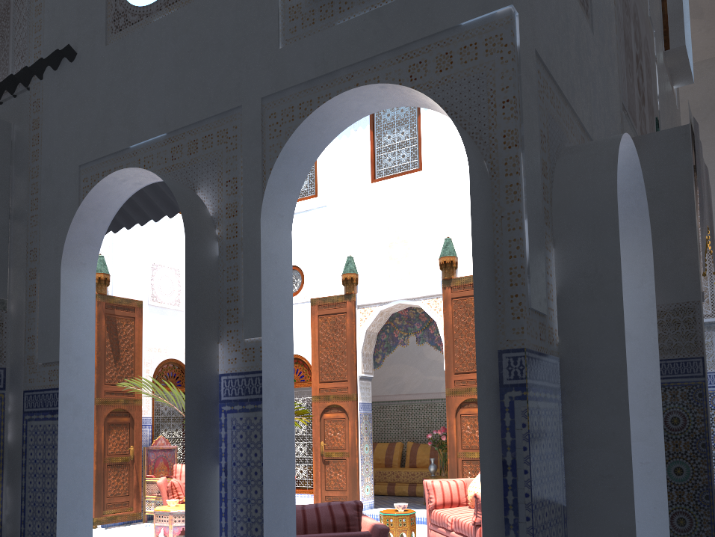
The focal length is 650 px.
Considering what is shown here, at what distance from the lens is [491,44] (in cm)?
183

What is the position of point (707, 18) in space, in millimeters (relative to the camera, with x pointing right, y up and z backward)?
(3718, 2615, -7477)

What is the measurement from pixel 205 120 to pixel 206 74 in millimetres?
159

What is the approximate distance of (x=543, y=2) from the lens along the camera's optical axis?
2.10 meters

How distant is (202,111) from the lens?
2.38m

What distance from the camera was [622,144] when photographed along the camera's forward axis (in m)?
2.24

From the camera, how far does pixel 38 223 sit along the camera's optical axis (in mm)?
2835

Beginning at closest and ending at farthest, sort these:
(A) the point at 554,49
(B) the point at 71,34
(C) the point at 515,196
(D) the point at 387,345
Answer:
1. (C) the point at 515,196
2. (A) the point at 554,49
3. (B) the point at 71,34
4. (D) the point at 387,345

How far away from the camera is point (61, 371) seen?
2.36 m

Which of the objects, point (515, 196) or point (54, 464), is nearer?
point (515, 196)

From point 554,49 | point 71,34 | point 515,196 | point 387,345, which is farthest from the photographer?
point 387,345

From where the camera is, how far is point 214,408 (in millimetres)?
2087

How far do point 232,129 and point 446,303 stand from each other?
474cm

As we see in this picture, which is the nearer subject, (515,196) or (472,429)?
(515,196)

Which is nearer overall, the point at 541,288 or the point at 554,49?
the point at 541,288

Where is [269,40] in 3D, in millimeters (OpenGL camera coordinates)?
(-286, 728, -2267)

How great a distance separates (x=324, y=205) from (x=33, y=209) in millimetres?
5194

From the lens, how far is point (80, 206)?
96.2 inches

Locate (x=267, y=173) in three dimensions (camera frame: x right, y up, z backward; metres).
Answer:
(-0.29, 0.30, -2.18)

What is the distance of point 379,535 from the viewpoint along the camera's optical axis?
287cm

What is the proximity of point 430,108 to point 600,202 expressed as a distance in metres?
0.54

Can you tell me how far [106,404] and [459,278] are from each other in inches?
158

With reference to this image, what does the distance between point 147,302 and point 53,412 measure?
17.6 feet
